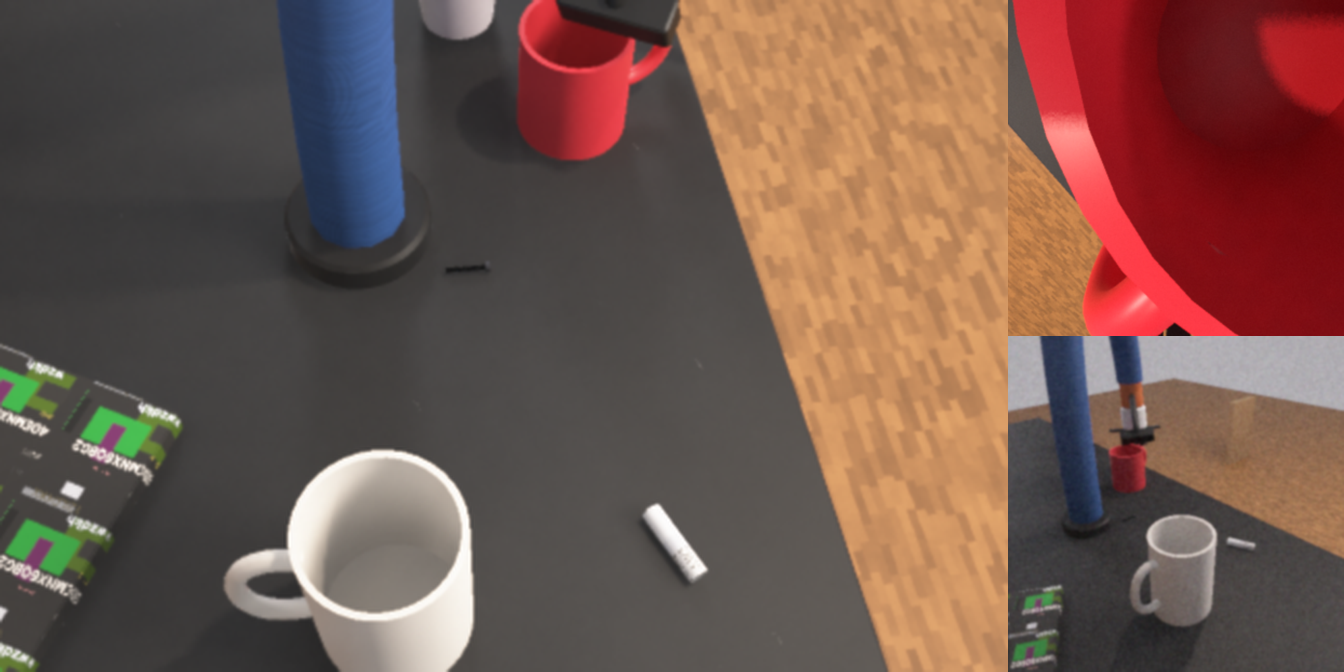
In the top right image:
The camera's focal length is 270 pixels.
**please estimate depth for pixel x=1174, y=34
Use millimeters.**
approx. 85 millimeters

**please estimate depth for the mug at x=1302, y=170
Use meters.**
approx. 0.078 meters

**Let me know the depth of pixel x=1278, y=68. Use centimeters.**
approx. 8.9 centimeters

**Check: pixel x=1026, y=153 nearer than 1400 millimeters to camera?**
yes

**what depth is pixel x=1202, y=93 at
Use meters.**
approx. 0.092 meters

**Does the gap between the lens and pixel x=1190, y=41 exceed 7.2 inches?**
no

